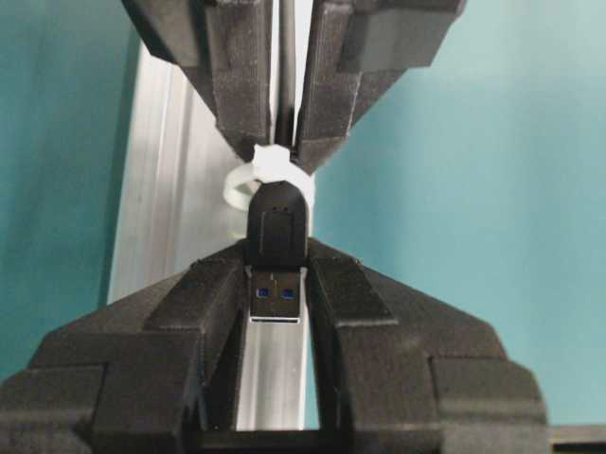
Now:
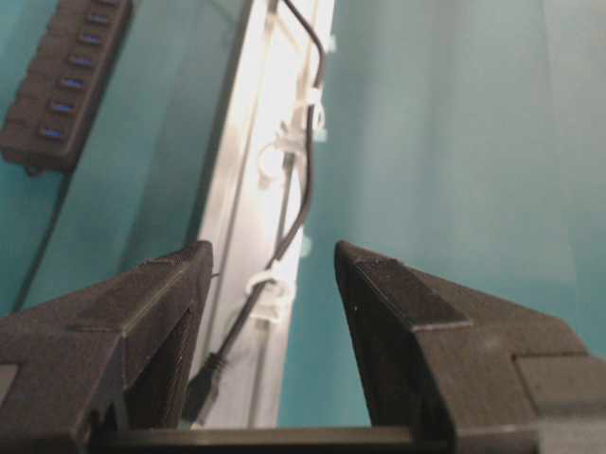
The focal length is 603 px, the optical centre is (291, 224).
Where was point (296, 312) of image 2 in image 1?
[324, 205]
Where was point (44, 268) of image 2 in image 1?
out of view
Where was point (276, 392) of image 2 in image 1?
[303, 353]
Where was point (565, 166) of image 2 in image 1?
out of view
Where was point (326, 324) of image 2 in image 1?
[374, 220]
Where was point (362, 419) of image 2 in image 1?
hidden
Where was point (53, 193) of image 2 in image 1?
out of view
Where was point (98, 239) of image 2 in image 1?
out of view
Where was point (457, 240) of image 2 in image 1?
[579, 51]
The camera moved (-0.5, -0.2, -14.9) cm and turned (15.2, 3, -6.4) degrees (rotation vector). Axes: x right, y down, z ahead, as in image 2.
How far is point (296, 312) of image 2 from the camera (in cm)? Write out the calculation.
Match in image 1: (324, 205)
Lens distortion: small
Without the rotation = (324, 205) rotated by (-15.2, -3, 6.4) degrees = (286, 369)
Disparity in y = 369 − 312 = 57 px
Pixels from centre = 369 − 224 = 145 px
Depth = (focal length × move down − pixels from centre × move ahead) ÷ disparity = (603 × (-0.2) − 145 × (-14.9)) ÷ 57 = (-120.6 − (-2160.5)) ÷ 57 = 2039.9 ÷ 57 = 35.8 cm
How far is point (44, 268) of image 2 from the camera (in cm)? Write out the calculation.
Match in image 1: out of view, so can't triangulate
Depth by eye ≈ 34.3 cm
